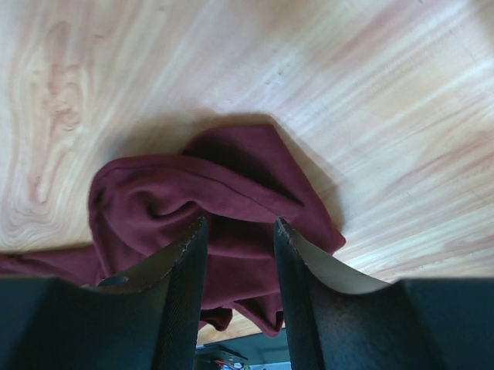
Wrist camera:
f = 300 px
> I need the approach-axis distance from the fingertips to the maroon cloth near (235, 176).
1.6 inches
